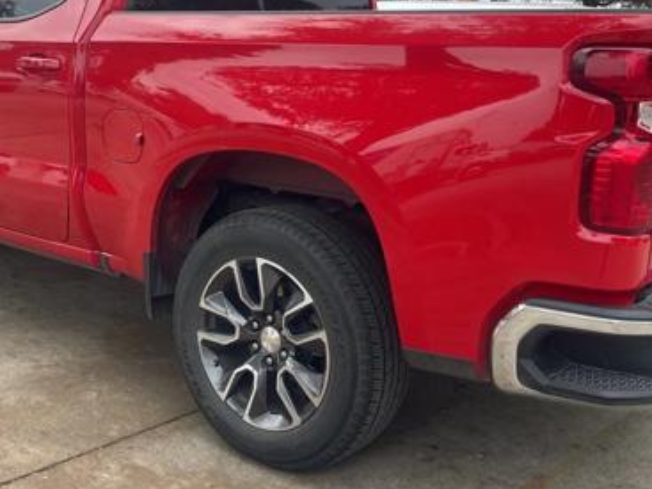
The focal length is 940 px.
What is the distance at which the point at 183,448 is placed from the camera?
10.4 feet

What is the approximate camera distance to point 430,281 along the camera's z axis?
8.41 ft

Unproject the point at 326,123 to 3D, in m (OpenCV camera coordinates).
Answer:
(0.00, -0.34, 2.65)

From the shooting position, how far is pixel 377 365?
9.01 feet

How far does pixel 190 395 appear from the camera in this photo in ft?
11.6

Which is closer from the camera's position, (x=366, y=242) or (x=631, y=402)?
(x=631, y=402)

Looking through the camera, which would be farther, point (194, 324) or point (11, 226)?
point (11, 226)

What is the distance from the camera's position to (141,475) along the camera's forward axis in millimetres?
2957

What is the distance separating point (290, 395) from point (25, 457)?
0.88 metres

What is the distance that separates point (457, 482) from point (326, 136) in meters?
1.24

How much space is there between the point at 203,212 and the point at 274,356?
68 centimetres

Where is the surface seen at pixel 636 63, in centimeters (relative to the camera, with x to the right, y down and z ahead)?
(72, -42, 223)

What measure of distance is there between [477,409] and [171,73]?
1.73 metres

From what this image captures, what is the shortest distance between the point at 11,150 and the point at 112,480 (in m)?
1.42

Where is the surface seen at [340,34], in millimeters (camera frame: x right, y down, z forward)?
(40, -587, 2611)

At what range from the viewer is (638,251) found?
232 cm

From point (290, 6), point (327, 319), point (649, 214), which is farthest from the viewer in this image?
point (290, 6)

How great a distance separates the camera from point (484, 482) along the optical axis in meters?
3.13

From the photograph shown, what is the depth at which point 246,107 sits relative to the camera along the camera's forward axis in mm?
2823

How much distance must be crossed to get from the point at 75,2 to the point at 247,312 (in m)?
1.34

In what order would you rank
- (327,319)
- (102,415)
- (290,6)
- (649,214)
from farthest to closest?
1. (290,6)
2. (102,415)
3. (327,319)
4. (649,214)

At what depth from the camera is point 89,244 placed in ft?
11.4

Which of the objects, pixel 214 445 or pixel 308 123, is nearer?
pixel 308 123
